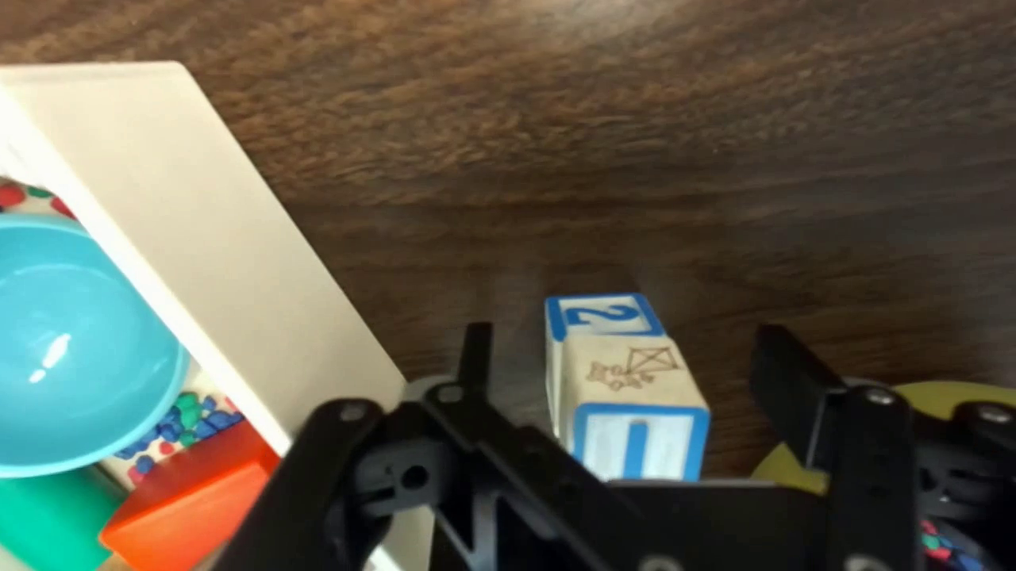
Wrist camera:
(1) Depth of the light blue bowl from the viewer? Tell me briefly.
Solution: Looks like 151 mm.
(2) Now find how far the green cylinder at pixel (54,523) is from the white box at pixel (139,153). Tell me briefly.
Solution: Around 125 mm, point to point.
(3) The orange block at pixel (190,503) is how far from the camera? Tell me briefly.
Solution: About 158 mm.
